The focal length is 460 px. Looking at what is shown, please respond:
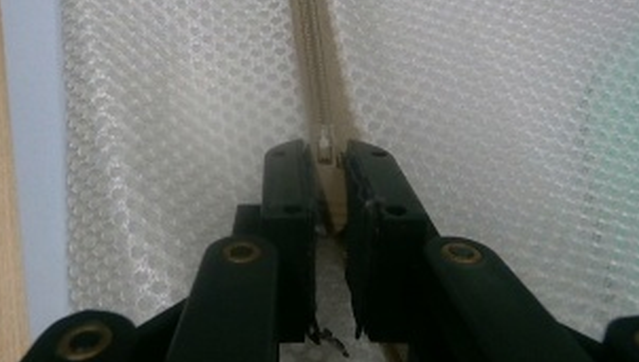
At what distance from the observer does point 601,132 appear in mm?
142

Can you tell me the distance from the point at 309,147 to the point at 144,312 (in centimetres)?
5.0

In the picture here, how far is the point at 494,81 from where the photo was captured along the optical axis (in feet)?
0.466

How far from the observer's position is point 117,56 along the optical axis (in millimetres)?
124

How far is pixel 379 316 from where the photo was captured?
0.260 feet

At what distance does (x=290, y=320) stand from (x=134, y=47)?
0.302 ft

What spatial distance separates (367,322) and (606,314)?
2.34 inches

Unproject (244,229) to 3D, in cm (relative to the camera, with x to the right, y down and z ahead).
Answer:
(-1.3, 0.8, 7.9)

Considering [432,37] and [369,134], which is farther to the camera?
[432,37]

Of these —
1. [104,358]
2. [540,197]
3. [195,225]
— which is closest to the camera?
[104,358]

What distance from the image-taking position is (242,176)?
0.107 m

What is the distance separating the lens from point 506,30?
0.148 metres

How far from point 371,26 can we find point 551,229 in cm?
7.6

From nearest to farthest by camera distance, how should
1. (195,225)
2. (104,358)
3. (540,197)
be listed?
1. (104,358)
2. (195,225)
3. (540,197)

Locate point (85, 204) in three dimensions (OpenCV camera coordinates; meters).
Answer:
(-0.060, 0.006, 0.113)

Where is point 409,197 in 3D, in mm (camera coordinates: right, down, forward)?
(15, 3, 80)

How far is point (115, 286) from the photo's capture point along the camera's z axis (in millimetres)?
92

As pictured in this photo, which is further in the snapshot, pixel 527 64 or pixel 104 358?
pixel 527 64

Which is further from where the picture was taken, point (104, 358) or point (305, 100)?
point (305, 100)

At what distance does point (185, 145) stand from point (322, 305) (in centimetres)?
5.7

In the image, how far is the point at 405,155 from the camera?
0.385 feet

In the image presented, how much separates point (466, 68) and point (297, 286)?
0.096 m

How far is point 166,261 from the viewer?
9.4cm
